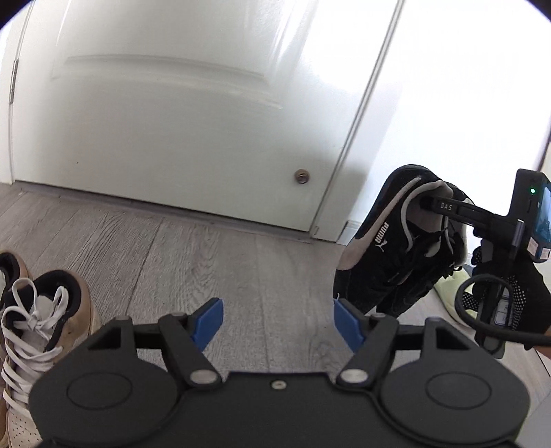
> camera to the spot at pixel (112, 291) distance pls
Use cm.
30.0 centimetres.
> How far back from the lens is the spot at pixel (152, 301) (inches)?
12.5 inches.
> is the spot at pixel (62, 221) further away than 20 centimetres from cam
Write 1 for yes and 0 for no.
1
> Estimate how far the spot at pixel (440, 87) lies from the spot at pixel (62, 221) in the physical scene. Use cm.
85.4 centimetres.
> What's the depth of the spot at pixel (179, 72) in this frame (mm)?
358 millimetres.
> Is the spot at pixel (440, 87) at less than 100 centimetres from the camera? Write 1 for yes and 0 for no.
1
